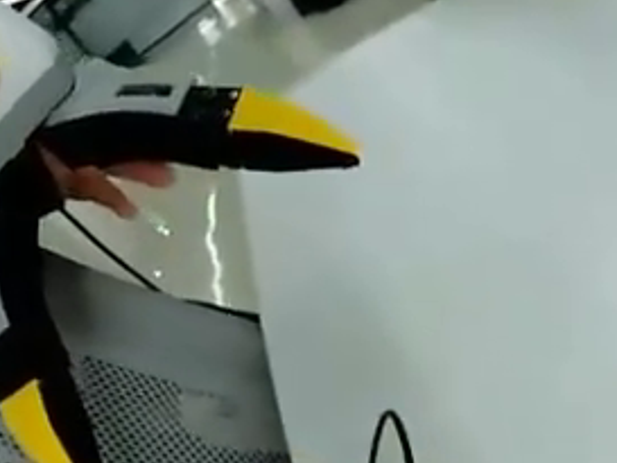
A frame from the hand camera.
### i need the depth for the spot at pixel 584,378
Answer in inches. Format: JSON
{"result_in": 5.7}

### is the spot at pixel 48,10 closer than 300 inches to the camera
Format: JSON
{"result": true}

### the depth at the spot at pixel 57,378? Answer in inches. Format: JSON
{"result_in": 5.6}

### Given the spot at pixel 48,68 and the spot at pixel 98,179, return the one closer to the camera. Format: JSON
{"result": "spot at pixel 48,68"}

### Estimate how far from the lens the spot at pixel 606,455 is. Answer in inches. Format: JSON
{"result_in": 4.8}

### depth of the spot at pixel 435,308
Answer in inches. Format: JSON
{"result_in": 8.1}

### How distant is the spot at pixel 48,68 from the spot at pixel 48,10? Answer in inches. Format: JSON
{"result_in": 246.4}

